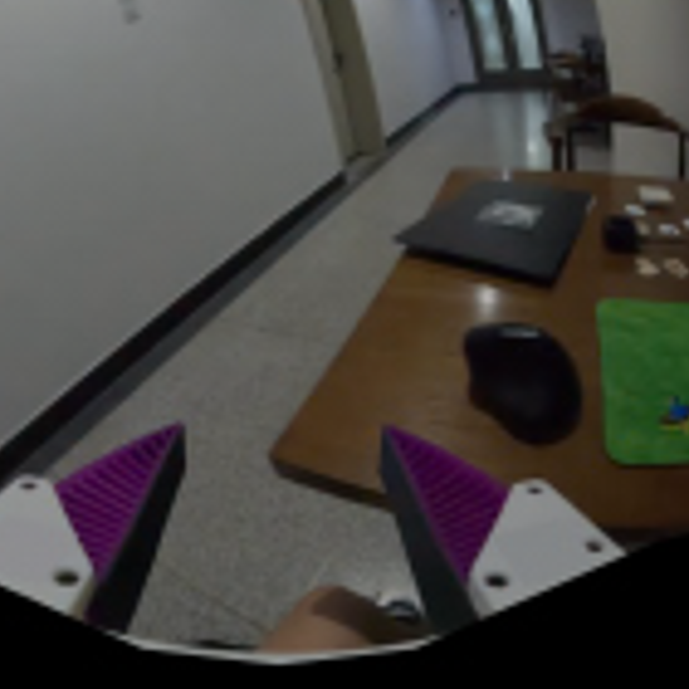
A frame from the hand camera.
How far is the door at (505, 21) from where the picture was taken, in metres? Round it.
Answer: 4.67 metres
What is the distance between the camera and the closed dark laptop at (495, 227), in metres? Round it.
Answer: 0.56 metres
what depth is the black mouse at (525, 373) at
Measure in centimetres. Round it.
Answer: 30 centimetres
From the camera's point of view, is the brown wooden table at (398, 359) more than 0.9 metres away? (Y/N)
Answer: N
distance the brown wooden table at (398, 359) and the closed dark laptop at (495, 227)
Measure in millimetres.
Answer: 278 millimetres
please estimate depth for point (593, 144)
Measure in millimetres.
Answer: 3242 millimetres
